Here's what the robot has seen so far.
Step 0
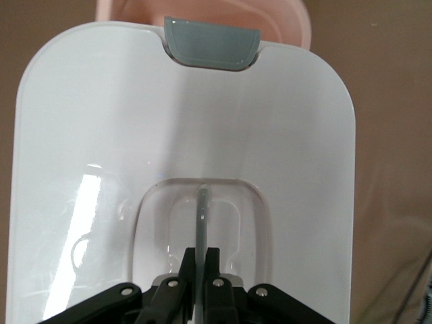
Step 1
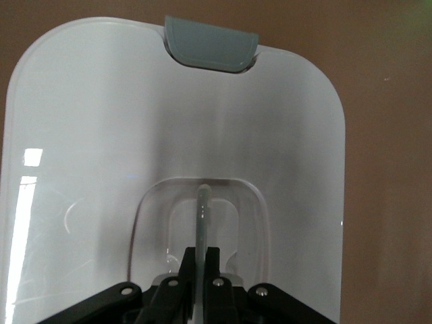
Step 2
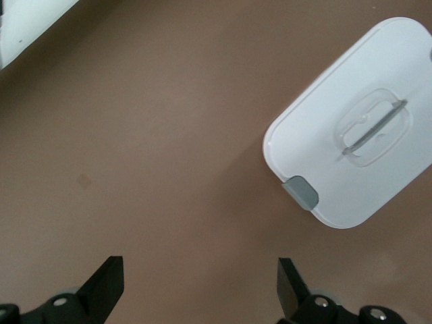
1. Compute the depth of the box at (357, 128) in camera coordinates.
426mm
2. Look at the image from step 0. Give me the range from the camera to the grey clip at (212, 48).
165mm
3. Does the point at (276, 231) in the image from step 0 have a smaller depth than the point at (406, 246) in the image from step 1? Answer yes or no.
yes
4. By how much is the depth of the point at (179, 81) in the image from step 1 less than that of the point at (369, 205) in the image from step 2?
274mm
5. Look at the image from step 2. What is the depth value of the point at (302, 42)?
544mm
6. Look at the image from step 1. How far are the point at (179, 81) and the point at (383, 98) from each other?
387mm
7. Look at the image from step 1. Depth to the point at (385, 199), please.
421mm
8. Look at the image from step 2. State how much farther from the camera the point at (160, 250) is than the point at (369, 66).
200mm
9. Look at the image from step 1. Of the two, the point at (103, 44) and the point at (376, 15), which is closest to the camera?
the point at (103, 44)
